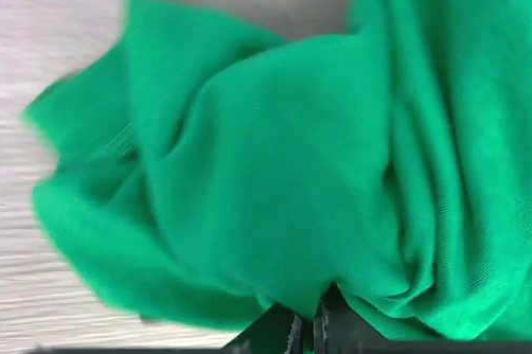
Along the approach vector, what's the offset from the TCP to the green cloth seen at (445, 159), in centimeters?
1.7 cm
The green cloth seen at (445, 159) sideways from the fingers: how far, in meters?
right 0.042 m
